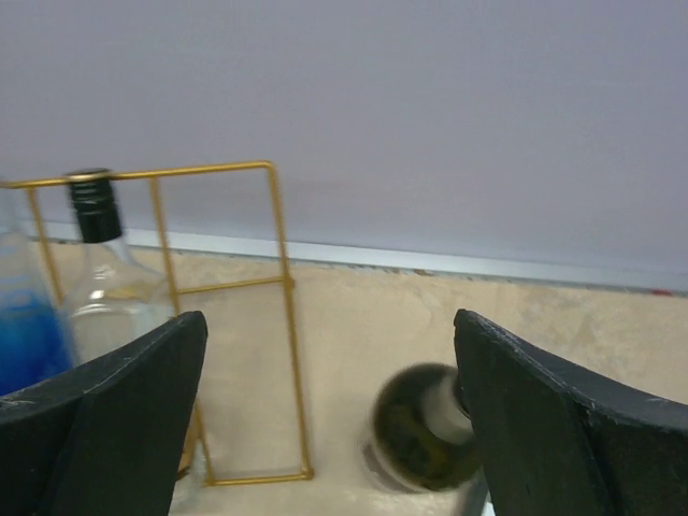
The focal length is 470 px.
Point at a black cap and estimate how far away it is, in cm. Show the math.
Location: (90, 190)
Endpoints: (87, 169), (101, 241)
Span in the image = sqrt((101 - 87)^2 + (241 - 169)^2) = 73 px
Real span ≈ 4.8 cm
Distance = focal length * real span / span in the image = 470 * 4.8 / 73 = 30.9 cm
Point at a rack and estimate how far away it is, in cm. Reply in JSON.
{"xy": [27, 187], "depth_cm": 32.1}
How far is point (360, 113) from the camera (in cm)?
37.0
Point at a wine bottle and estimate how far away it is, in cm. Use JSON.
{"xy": [419, 457], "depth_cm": 25.7}
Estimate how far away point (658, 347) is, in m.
0.485
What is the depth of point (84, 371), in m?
0.097
